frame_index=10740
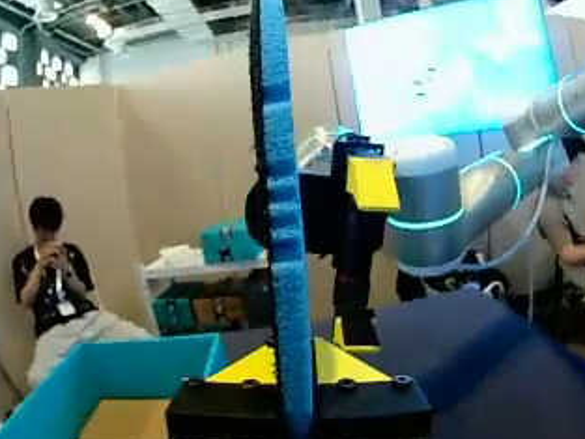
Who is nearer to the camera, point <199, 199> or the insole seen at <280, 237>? The insole seen at <280, 237>.
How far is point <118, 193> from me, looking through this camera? 2.53 m.
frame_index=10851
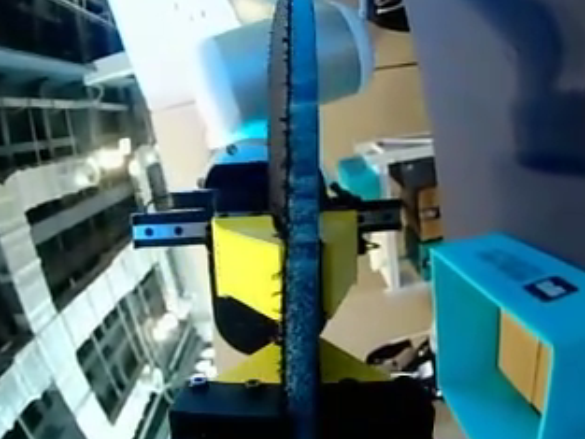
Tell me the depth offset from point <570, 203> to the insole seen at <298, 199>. -0.34 m.
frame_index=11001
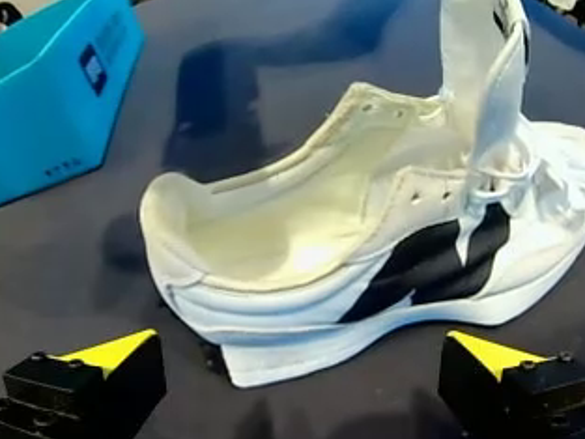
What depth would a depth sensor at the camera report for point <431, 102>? 0.18 m.
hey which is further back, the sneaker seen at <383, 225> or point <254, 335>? Point <254, 335>.
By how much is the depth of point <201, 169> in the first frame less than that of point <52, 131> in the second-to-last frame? 2.17 m.
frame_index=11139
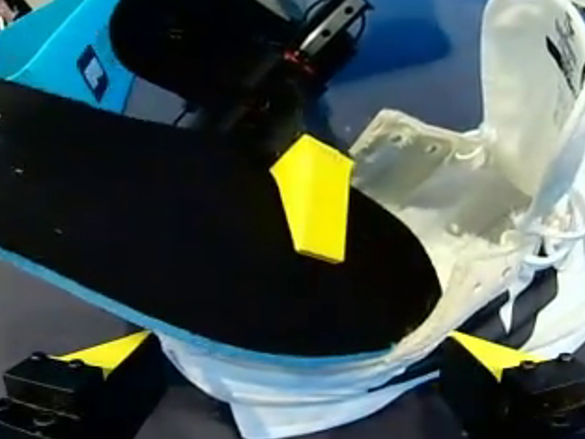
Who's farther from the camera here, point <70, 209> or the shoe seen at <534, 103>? The shoe seen at <534, 103>.
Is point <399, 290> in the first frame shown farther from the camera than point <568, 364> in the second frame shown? Yes.
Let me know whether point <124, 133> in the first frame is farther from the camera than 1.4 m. Yes.
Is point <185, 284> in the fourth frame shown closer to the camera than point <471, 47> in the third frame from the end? Yes.
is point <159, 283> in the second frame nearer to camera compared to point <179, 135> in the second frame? No.
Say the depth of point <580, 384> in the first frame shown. 0.50 m.
